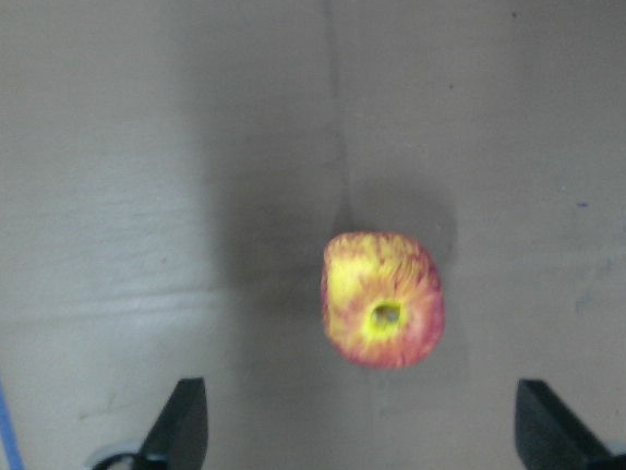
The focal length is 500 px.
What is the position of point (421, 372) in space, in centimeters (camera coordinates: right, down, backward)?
(7.2, 9.1, -33.7)

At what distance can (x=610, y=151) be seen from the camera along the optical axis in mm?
314

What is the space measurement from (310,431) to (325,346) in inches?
2.42

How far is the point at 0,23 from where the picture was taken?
0.288 m

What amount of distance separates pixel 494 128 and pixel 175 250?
8.33 inches

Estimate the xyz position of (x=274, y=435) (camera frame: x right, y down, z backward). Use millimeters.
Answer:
(-26, 135, -342)

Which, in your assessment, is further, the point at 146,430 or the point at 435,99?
the point at 146,430

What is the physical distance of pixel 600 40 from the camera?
0.301 meters

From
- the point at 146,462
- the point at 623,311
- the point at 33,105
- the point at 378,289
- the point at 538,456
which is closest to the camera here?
the point at 146,462

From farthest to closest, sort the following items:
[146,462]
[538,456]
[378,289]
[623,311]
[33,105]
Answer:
[623,311]
[33,105]
[378,289]
[538,456]
[146,462]

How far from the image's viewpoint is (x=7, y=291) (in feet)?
1.044

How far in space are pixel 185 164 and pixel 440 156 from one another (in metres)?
0.156

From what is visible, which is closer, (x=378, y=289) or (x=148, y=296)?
(x=378, y=289)

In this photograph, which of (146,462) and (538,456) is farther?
(538,456)

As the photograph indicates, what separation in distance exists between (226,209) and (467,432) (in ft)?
0.727

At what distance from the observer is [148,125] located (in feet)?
0.989

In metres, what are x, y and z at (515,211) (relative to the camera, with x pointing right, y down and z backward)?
(0.128, -0.015, -0.319)

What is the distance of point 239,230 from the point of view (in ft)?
1.033

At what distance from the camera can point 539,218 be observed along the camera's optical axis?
0.320m

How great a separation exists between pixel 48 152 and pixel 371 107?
0.197 m

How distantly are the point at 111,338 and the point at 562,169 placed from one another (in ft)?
1.001

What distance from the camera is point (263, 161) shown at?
0.308 meters

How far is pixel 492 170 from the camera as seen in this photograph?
0.313 metres
